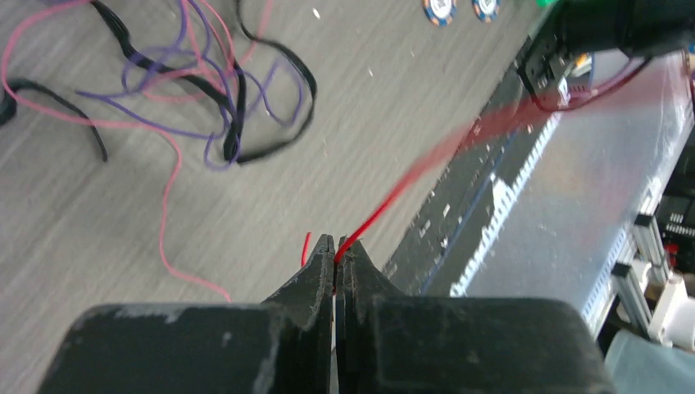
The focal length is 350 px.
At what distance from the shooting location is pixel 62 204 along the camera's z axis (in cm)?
19.1

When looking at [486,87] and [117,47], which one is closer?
[117,47]

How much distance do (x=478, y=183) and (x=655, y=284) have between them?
72.2 cm

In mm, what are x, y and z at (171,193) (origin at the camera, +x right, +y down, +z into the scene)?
(-110, -3, 221)

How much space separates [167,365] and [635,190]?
2.788 feet

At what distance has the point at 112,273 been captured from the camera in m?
0.21

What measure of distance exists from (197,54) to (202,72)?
0.035 feet

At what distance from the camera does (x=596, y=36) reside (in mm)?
389

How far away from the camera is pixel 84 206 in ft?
0.64

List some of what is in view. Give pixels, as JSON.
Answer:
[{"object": "red wire", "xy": [385, 201]}]

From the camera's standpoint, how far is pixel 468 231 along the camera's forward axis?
0.40 meters

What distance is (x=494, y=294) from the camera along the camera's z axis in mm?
446

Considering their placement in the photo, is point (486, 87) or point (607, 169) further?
point (607, 169)

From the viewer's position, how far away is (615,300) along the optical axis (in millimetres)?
793

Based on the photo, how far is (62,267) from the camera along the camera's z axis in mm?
195

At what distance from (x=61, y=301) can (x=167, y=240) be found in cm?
6.3

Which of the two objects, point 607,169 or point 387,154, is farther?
point 607,169

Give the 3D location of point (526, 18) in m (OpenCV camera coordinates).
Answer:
(0.200, -0.200, 0.392)
